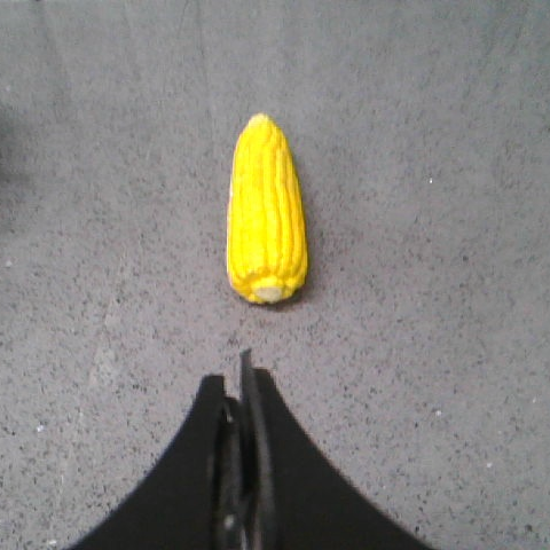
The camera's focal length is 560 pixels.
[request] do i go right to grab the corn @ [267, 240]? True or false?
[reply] True
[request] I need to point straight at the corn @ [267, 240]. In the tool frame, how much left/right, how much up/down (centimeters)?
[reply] right: 2; down: 4
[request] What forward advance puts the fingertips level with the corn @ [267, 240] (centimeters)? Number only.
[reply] 23
